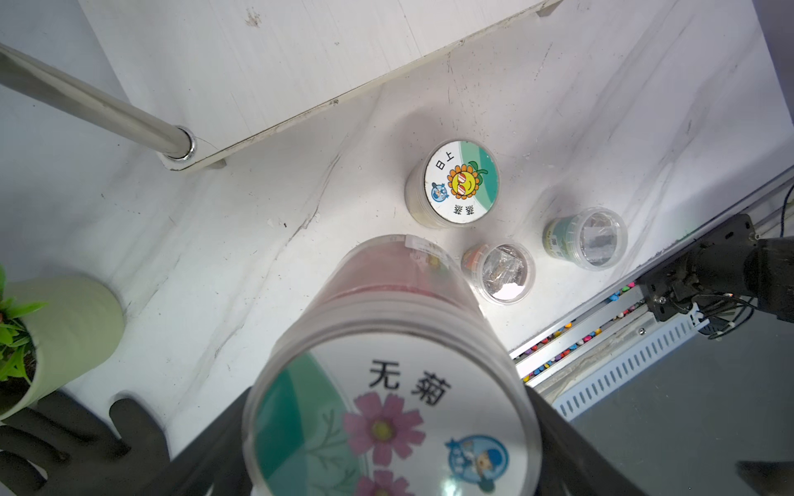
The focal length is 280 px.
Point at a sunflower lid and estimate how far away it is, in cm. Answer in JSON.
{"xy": [461, 174], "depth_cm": 27.3}
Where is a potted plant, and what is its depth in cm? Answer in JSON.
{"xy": [62, 319], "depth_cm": 24.3}
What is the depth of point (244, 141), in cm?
26.9
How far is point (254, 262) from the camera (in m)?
0.33
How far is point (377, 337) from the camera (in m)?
0.07
